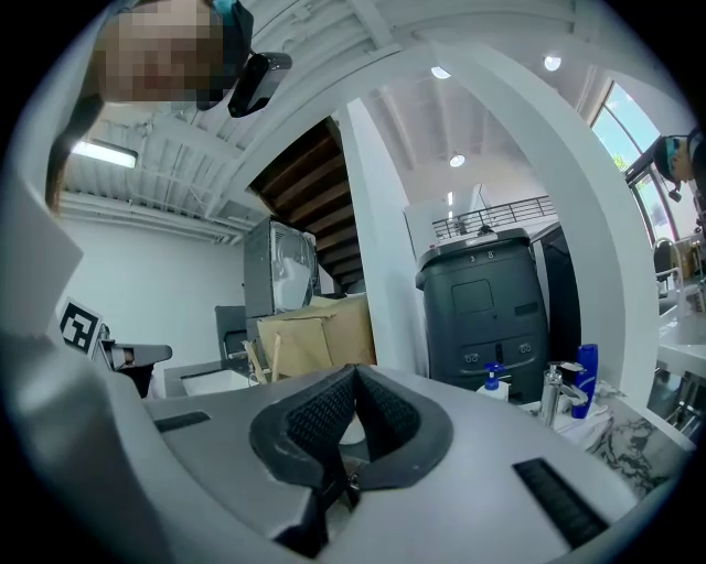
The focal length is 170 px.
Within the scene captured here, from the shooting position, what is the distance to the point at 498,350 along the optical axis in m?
0.521

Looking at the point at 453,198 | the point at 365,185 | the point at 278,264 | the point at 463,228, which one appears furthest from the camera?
the point at 463,228

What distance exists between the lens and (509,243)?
52.8cm

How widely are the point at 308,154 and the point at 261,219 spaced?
147.3 cm

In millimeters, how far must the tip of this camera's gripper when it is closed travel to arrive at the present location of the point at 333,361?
499

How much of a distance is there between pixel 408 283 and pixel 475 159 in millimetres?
4846

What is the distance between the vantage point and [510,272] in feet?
1.744

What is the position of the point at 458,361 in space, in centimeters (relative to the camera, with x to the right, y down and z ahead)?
(43.3, 32.9, 59.8)

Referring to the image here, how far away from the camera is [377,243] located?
0.734 m

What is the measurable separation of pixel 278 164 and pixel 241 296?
225.2 cm

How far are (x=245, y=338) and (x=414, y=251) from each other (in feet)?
9.318

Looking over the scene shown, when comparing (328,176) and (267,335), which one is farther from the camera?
(328,176)

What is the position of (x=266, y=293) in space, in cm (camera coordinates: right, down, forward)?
(-70.6, 8.0, 123.4)

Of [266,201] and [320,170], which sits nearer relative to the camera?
[320,170]

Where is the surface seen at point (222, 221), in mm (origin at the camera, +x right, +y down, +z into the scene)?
(-1980, -921, 2018)

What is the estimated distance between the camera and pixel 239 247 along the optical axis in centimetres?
281.6

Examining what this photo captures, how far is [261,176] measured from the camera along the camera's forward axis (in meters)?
1.778

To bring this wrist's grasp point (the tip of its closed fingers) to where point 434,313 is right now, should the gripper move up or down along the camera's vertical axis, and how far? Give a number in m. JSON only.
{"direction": "down", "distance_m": 0.088}

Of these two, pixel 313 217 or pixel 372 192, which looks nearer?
pixel 372 192

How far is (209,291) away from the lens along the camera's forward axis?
216.7 cm

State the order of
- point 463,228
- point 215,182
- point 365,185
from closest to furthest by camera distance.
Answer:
point 365,185, point 215,182, point 463,228

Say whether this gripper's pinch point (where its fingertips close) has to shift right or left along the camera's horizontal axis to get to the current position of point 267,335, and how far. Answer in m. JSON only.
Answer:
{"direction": "left", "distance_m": 0.427}

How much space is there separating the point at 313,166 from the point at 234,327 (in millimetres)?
2577

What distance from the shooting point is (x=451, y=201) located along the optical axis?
3943 millimetres

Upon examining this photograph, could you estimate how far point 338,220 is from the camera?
6.648 feet

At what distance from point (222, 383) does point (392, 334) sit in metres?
1.008

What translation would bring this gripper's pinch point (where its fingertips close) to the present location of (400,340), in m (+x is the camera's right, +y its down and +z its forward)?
(0.218, 0.212, 0.625)
